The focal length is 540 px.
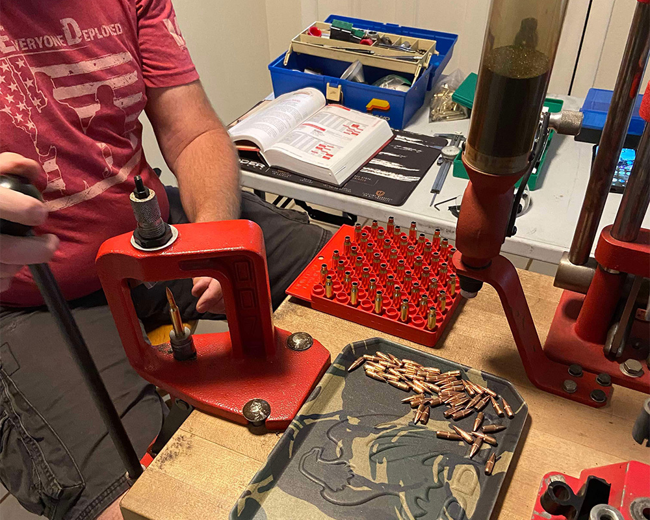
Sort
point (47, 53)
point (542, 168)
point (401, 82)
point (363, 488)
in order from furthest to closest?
point (401, 82) → point (542, 168) → point (47, 53) → point (363, 488)

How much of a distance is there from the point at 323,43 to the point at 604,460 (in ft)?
4.22

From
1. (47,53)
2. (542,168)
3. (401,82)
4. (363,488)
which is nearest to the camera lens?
(363,488)

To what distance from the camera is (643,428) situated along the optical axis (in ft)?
1.47

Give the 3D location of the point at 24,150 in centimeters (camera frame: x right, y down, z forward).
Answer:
(-50, -18, 90)

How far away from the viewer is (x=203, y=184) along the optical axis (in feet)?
3.73

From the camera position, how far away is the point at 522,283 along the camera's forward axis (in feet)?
2.89

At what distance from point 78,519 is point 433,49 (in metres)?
1.38

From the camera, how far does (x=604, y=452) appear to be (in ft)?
2.10

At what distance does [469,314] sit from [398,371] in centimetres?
18

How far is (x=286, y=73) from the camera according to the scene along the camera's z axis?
4.90 feet

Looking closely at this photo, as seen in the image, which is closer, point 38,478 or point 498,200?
point 498,200

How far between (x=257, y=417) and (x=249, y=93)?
2016 millimetres

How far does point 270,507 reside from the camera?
58 centimetres

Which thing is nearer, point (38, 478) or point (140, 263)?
point (140, 263)

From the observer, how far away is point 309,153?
1260mm

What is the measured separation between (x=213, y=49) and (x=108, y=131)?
123 cm

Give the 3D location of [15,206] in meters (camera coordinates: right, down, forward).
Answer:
(-0.27, -0.05, 0.47)

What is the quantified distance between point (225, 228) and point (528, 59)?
0.37 metres

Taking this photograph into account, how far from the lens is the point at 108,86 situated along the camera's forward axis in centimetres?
101

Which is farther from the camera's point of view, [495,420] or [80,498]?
[80,498]

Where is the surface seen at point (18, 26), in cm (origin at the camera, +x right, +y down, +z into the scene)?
(-51, -39, 89)

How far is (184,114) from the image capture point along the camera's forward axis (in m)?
1.19
